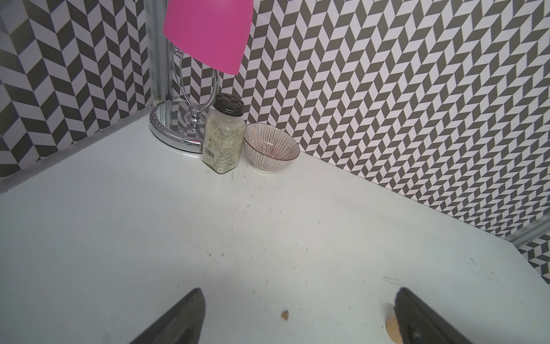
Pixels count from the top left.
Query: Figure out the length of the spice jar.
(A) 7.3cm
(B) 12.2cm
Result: (B)
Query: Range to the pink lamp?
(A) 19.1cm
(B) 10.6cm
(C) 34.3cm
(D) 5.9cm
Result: (A)
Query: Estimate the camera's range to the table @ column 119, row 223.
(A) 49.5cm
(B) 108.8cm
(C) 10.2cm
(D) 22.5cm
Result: (D)
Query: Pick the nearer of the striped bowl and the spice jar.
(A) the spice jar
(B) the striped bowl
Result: (A)
